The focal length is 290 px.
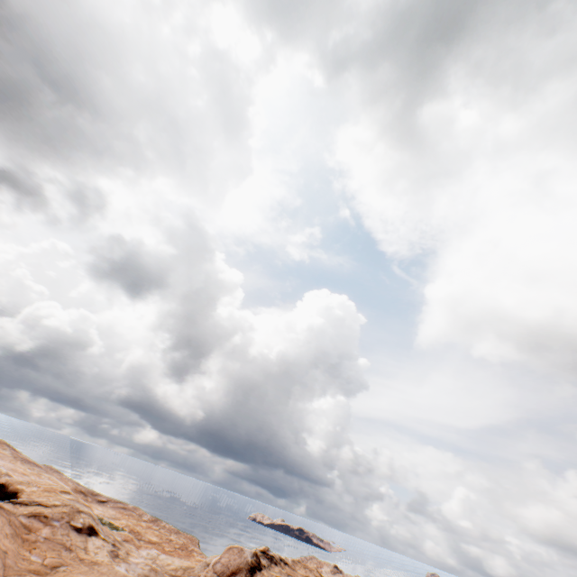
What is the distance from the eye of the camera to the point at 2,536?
2111 cm

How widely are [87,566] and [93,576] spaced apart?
5.29 ft

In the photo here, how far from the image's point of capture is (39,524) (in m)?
24.9

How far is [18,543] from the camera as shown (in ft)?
73.1

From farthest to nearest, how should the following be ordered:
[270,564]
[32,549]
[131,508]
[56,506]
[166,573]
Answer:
[131,508]
[270,564]
[166,573]
[56,506]
[32,549]

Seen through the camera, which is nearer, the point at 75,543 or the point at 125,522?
the point at 75,543

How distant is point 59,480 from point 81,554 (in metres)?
25.6

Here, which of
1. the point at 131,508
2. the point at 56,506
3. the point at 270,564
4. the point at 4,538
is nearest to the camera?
the point at 4,538

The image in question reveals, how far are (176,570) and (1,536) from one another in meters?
24.1

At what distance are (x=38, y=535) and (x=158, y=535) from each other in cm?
2704

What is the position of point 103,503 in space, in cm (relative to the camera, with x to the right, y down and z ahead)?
(-3024, 3510, 4709)

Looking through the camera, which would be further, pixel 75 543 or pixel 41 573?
pixel 75 543

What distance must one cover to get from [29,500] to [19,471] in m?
15.4

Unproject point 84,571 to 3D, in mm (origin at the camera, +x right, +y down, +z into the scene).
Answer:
(-16446, 22762, 23234)

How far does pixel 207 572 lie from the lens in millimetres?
35719

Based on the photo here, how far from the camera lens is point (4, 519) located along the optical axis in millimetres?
22453

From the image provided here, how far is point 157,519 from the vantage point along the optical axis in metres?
49.5

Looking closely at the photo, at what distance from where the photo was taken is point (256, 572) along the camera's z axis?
34.4 meters

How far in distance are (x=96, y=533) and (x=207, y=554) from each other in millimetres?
60263

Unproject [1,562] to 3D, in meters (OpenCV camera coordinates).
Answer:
(-19.35, 18.44, 19.44)

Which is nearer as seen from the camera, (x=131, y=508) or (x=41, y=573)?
(x=41, y=573)

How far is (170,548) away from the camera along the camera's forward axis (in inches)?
1682

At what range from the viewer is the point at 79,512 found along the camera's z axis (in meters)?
29.1
